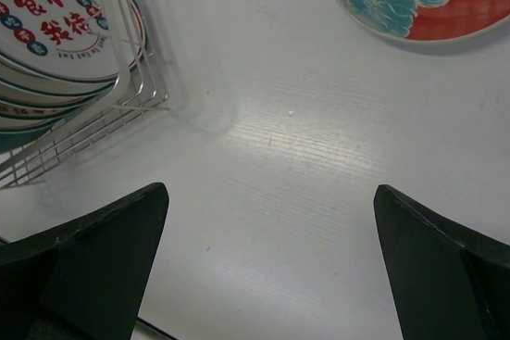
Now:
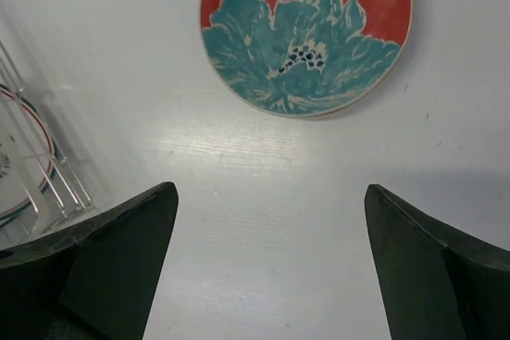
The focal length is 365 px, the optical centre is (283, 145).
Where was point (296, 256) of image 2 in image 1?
[364, 196]
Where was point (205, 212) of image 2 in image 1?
[276, 132]
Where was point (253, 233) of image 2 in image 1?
[321, 163]
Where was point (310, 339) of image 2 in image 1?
[359, 292]
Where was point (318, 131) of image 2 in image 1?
[420, 63]
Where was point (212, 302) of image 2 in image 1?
[261, 228]
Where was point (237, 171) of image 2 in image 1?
[319, 95]
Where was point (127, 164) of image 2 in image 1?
[208, 72]
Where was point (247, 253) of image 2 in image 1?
[310, 183]
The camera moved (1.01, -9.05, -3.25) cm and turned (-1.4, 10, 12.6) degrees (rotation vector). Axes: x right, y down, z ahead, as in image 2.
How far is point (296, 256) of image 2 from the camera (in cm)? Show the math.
In image 1: (364, 196)
Lens distortion: small
Without the rotation = (364, 196) rotated by (1.4, -10, -12.6) degrees = (307, 174)
Shift in y = 174 - 256 = -82 px
Pixels from centre = 174 - 145 = 29 px
Depth = (focal length * move down - pixels from centre * move ahead) / shift = (365 * (-9.05) - 29 * (-3.25)) / (-82) = (-3303.25 - (-94.25)) / (-82) = -3209 / (-82) = 39.1 cm
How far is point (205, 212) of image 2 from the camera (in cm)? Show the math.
In image 1: (276, 132)
Lens distortion: small
Without the rotation = (276, 132) rotated by (1.4, -10, -12.6) degrees = (208, 132)
Shift in y = 132 - 212 = -80 px
Pixels from centre = 132 - 145 = -13 px
Depth = (focal length * move down - pixels from centre * move ahead) / shift = (365 * (-9.05) - (-13) * (-3.25)) / (-80) = (-3303.25 - 42.25) / (-80) = -3345.5 / (-80) = 41.8 cm
